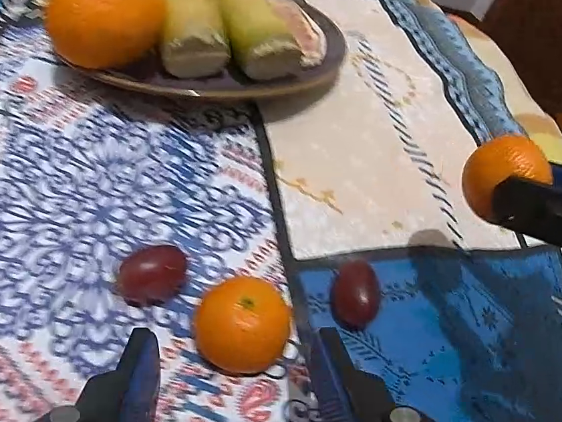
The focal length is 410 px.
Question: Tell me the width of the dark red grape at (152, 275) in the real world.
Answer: About 2.5 centimeters

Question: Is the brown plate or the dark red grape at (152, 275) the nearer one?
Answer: The dark red grape

